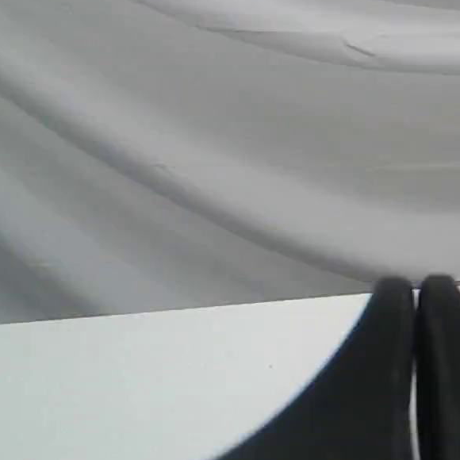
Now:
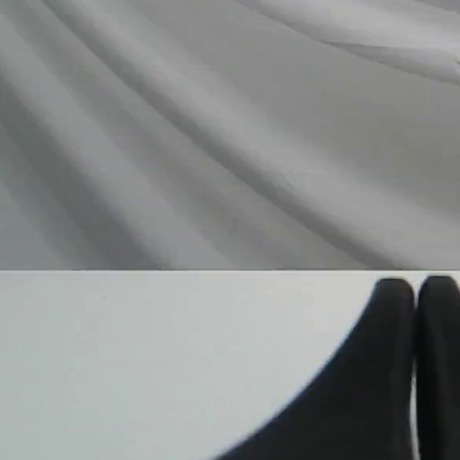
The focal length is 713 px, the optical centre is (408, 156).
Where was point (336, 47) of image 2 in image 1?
[217, 34]
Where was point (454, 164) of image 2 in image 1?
[351, 145]
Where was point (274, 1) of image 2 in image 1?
out of view
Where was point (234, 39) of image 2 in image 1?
[101, 29]
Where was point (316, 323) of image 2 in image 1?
[207, 381]
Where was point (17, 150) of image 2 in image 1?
out of view
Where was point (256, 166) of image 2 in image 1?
[139, 160]
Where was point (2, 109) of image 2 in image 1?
out of view
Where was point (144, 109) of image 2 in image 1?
[5, 107]
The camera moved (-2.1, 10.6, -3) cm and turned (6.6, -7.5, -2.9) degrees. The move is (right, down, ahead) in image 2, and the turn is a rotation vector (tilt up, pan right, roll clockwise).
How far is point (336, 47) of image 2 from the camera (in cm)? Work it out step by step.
Same point in image 1: (217, 34)
Lens distortion: small
With the camera's turn undone = (217, 34) rotated by (-6.6, 7.5, 2.9) degrees = (320, 113)
Disparity in y = 113 - 47 = 66 px
Pixels from centre = 113 - 156 = -43 px
Depth = (focal length * move down - pixels from centre * move ahead) / disparity = (713 * 10.6 - (-43) * (-3)) / 66 = (7557.8 - 129) / 66 = 7428.8 / 66 = 112.6 cm
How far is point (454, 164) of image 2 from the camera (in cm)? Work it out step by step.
Same point in image 1: (351, 145)
Lens distortion: small
With the camera's turn undone = (351, 145) rotated by (-6.6, 7.5, 2.9) degrees = (443, 227)
Disparity in y = 227 - 164 = 63 px
Pixels from centre = 227 - 156 = 71 px
Depth = (focal length * move down - pixels from centre * move ahead) / disparity = (713 * 10.6 - 71 * (-3)) / 63 = (7557.8 - (-213)) / 63 = 7770.8 / 63 = 123.3 cm
